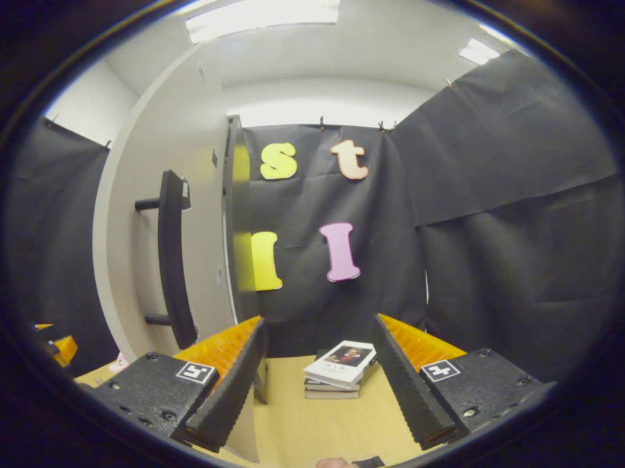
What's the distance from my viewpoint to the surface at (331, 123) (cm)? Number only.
116.0

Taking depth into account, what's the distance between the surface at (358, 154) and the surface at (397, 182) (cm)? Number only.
28.4

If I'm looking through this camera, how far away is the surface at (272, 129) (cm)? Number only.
110.6

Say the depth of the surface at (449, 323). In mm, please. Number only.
744

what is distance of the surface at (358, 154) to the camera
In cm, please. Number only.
108.1

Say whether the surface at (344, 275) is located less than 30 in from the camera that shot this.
No.

